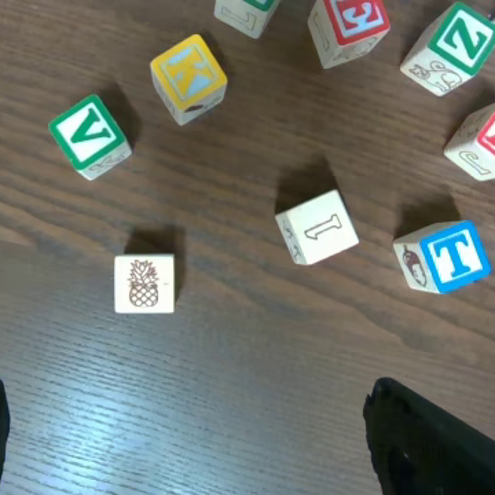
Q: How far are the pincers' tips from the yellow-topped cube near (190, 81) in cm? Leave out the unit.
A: 17.9
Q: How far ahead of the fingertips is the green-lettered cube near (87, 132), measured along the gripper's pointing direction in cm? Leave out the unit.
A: 16.0
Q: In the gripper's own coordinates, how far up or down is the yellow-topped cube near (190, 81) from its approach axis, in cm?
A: up 4.8
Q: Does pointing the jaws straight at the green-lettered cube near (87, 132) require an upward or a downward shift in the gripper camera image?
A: up
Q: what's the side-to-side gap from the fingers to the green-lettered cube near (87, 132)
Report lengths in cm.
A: left 4.9
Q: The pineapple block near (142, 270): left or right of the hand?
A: left
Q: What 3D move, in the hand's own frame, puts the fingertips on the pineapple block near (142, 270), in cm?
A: left 2.0, down 3.8, forward 12.9
